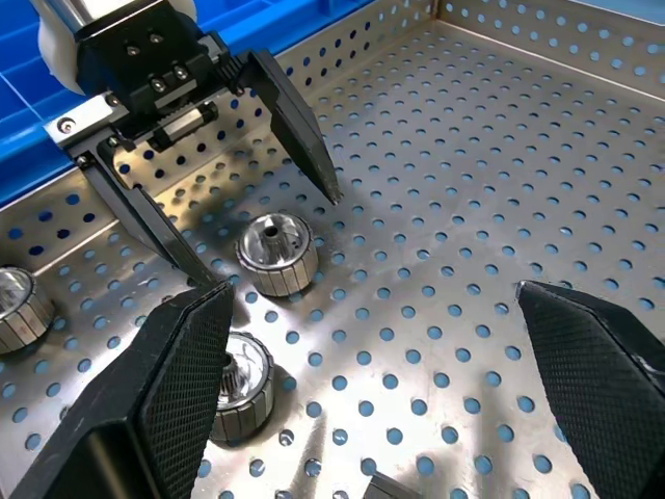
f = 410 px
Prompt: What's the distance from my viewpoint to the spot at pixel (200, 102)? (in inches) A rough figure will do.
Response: 7 inches

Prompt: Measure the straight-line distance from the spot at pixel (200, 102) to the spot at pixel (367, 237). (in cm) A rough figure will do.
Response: 10 centimeters

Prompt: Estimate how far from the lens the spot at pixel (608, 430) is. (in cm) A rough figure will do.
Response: 7 centimeters

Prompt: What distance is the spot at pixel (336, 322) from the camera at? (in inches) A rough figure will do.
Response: 7 inches

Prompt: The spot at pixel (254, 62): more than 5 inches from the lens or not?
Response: Yes

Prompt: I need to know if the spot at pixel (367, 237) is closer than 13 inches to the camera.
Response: Yes

